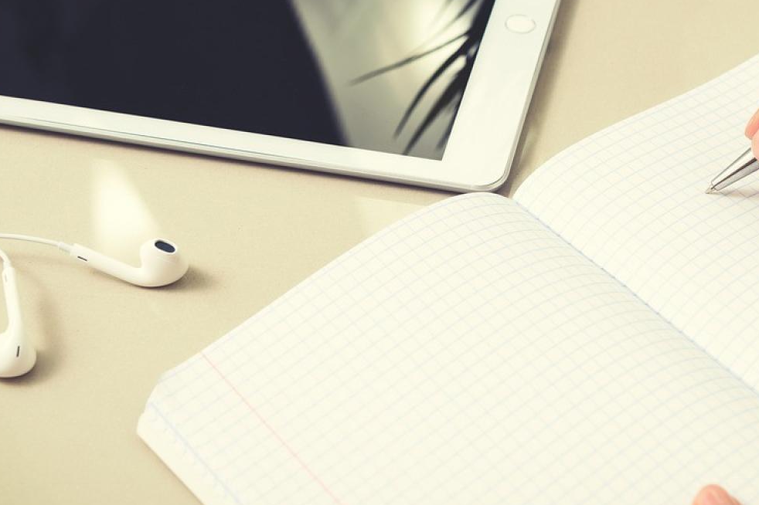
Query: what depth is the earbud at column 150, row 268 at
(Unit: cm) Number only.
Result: 46.9
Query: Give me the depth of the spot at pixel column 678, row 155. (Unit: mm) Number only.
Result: 487
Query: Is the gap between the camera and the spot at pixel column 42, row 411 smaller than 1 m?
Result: yes
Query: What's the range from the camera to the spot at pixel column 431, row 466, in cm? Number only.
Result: 42.0
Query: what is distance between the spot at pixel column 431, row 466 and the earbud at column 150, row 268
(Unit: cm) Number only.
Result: 10.6
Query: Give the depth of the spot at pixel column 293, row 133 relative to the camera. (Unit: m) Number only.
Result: 0.501
